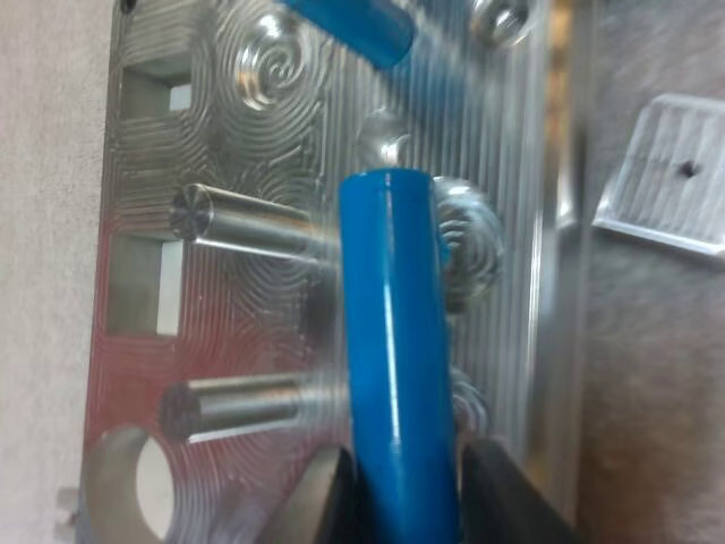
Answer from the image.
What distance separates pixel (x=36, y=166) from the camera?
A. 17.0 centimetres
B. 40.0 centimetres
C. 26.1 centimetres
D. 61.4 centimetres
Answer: B. 40.0 centimetres
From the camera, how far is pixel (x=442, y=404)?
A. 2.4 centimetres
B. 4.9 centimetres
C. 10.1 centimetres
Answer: C. 10.1 centimetres
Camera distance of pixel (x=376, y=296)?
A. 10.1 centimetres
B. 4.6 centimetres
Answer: A. 10.1 centimetres
